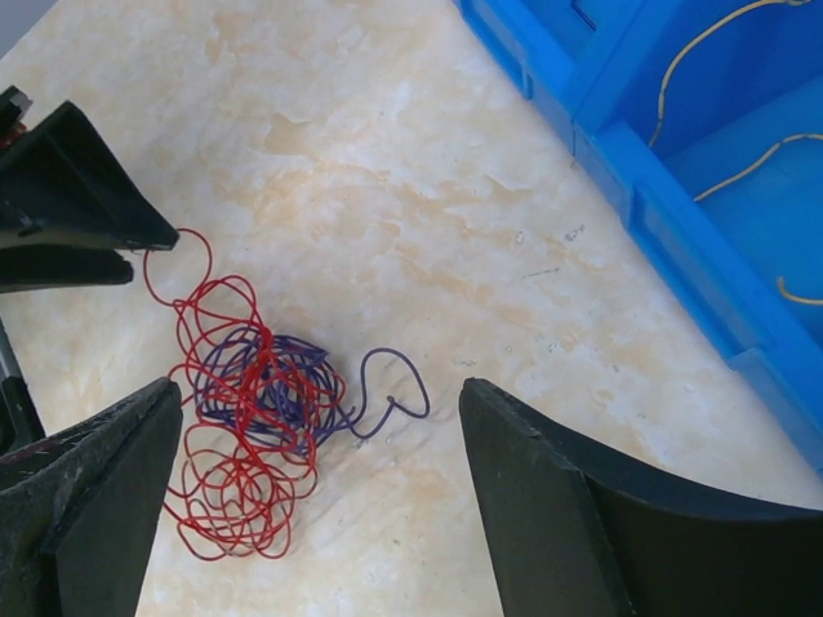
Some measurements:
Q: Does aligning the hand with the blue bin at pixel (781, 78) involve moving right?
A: Yes.
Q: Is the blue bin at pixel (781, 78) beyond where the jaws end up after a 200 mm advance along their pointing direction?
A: No.
